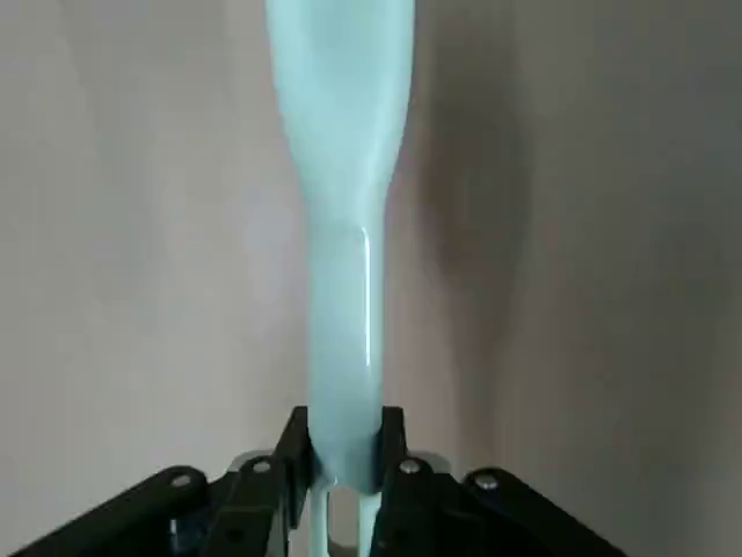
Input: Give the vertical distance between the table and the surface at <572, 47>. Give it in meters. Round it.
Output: 0.00 m
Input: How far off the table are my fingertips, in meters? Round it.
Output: 0.14 m
